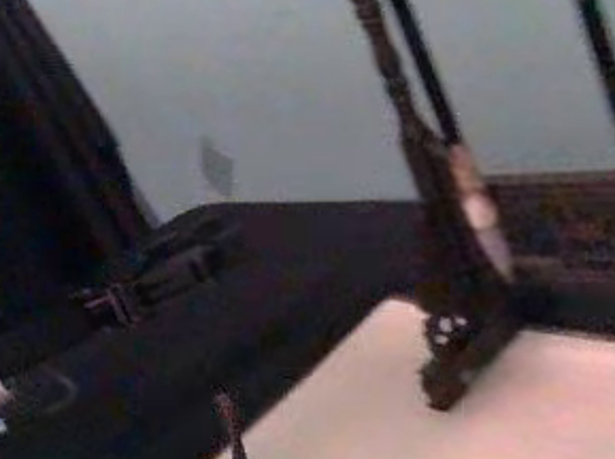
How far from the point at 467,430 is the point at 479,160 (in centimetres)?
27.0

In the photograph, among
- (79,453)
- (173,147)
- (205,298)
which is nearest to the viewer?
(79,453)

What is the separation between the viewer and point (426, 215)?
44.8cm

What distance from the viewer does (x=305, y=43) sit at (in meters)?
0.715

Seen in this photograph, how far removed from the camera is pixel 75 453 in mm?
584

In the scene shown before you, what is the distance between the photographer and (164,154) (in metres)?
0.996

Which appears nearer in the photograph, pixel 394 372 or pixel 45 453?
pixel 394 372

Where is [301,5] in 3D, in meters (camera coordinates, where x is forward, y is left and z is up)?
(0.692, 0.007, 0.182)

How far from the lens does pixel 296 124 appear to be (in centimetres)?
78.9

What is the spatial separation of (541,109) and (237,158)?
0.378 meters

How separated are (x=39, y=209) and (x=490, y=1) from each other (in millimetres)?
666

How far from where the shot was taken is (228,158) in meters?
0.904

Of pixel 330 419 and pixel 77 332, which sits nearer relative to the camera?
pixel 77 332

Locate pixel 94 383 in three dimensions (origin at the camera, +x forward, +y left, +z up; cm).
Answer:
(67.4, 17.6, -12.8)

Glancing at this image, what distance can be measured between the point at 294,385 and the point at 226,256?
149 mm

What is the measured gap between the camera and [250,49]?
30.34 inches

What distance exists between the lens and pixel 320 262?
2.269 feet

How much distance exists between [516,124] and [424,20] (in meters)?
0.097

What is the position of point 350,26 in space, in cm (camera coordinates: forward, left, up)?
(66.9, -3.1, 15.8)

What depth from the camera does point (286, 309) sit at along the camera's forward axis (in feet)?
2.104

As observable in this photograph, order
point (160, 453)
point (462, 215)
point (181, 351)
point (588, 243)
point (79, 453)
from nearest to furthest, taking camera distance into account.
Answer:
point (588, 243) < point (462, 215) < point (160, 453) < point (79, 453) < point (181, 351)

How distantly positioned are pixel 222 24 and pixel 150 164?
1.007ft

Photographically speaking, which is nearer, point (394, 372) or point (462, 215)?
point (462, 215)
